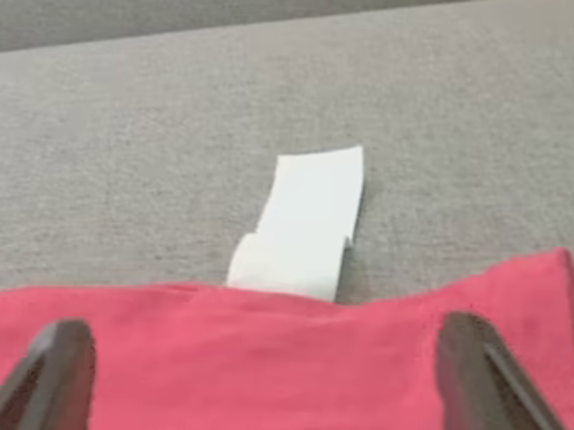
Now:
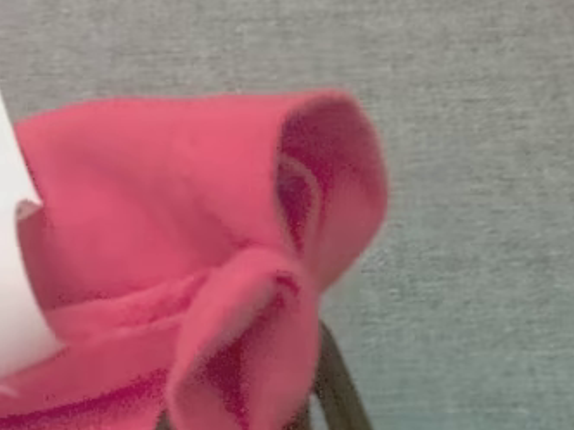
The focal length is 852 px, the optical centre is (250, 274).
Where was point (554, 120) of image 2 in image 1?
out of view
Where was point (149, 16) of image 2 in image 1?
hidden
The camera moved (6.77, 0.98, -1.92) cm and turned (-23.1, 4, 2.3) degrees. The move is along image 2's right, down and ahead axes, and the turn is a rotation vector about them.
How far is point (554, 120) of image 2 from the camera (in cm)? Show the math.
Same point in image 1: out of view, so can't triangulate
Estimated depth ≈ 18.0 cm
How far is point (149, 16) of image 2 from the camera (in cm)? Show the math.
Same point in image 1: hidden, so can't triangulate
Estimated depth ≈ 19.6 cm
